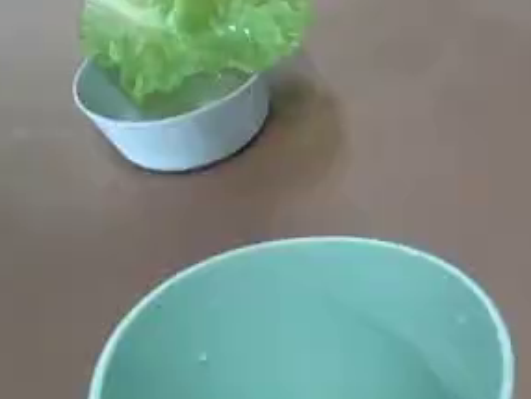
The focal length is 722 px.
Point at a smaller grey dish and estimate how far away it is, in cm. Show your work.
Position in the image: (169, 127)
Edge pixels: (82, 111), (263, 127)
Apparent span = √((263 − 82)² + (127 − 111)²) = 182 px
Actual span ≈ 10.2 cm
Distance from the camera = focal length × actual span ÷ apparent span = 722 × 10.2 ÷ 182 = 40.5 cm
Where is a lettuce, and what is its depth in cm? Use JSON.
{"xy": [194, 23], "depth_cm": 43.9}
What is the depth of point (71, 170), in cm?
44.7
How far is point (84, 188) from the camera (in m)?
0.43
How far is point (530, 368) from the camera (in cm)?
31.2
